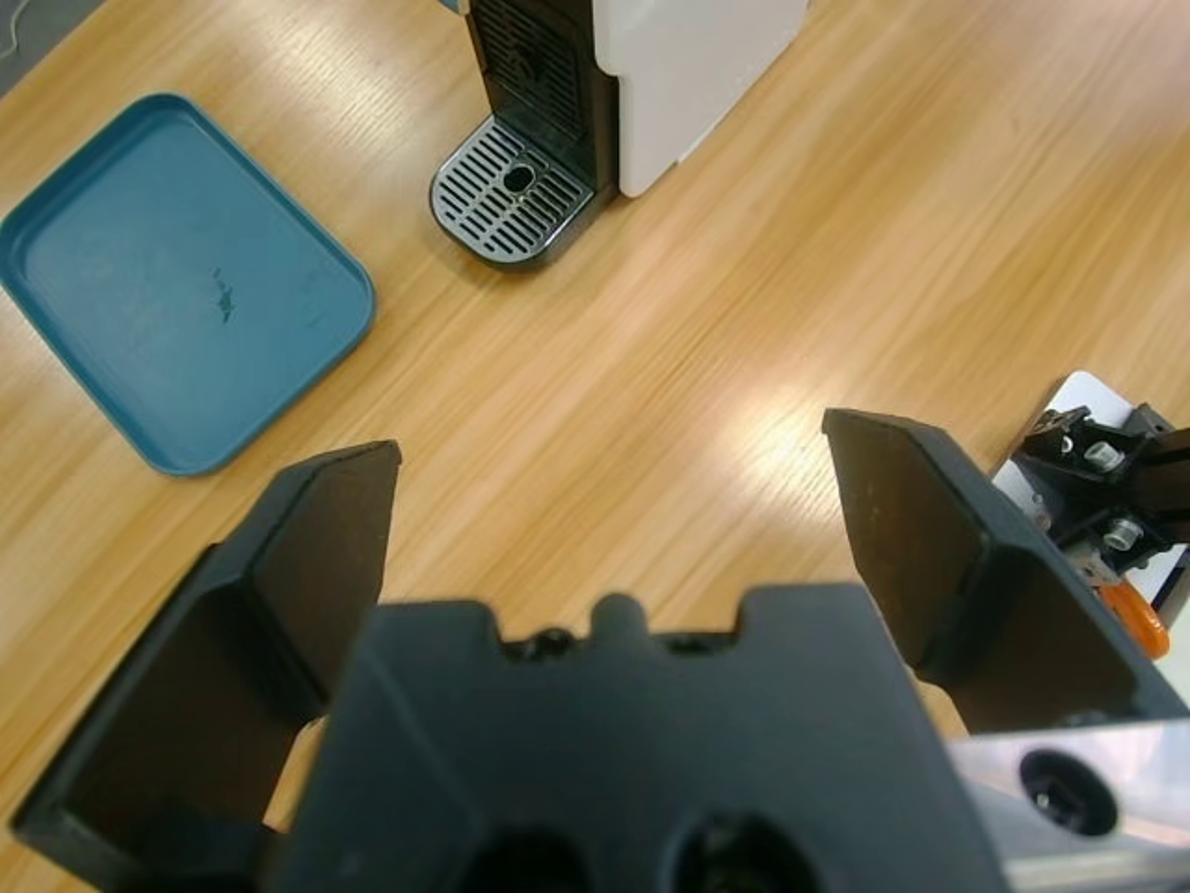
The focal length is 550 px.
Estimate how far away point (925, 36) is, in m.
0.372
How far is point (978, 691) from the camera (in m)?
0.081
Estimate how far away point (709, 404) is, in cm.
33.5
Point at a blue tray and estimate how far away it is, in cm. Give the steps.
Pixel: (192, 296)
Edges: (77, 375), (280, 189)
Apparent span = √((280 − 77)² + (375 − 189)²) = 275 px
True span ≈ 17.1 cm
Distance from the camera = focal length × true span ÷ apparent span = 550 × 17.1 ÷ 275 = 34.2 cm
